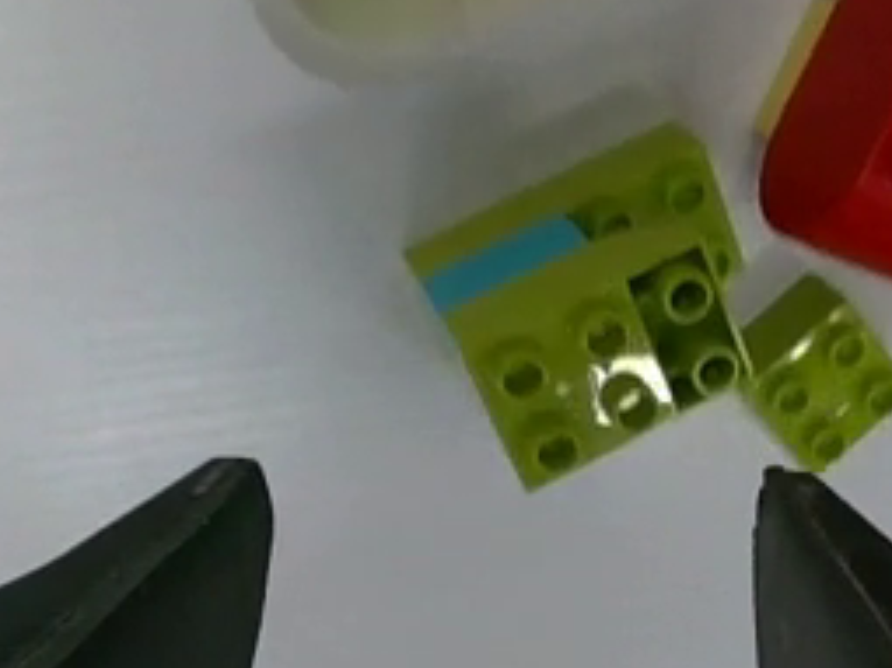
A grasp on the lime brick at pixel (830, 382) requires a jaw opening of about 30 mm.
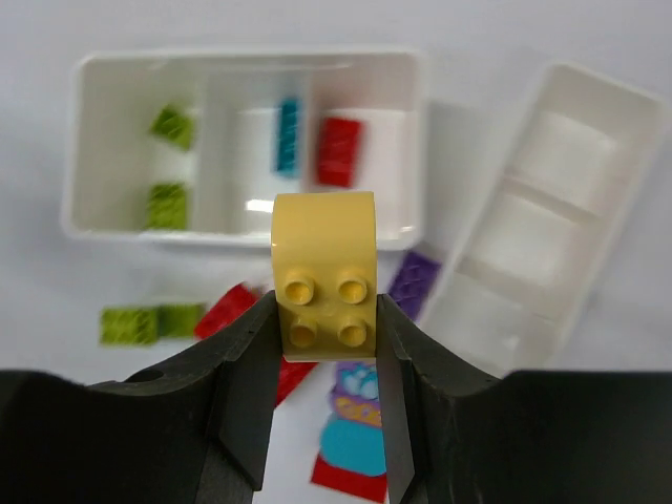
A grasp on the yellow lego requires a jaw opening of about 31 mm.
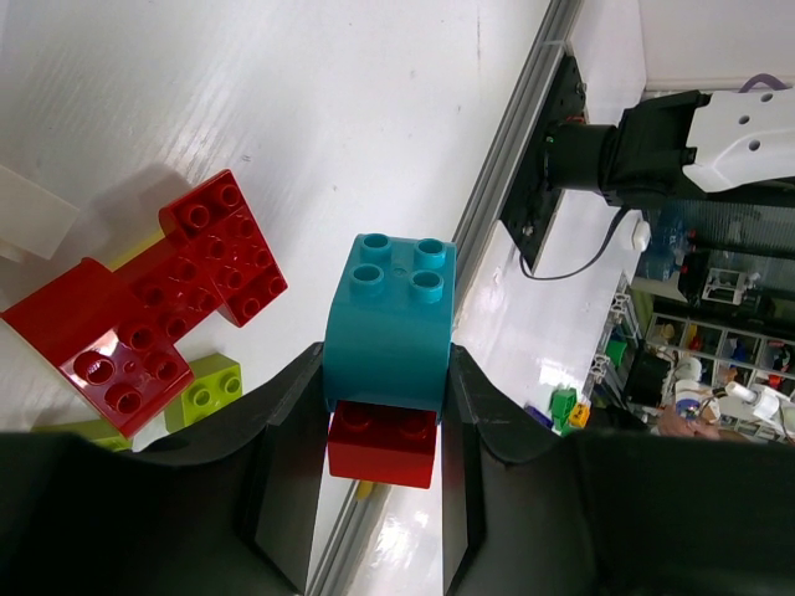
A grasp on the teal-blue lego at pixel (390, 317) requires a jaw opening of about 31 mm.
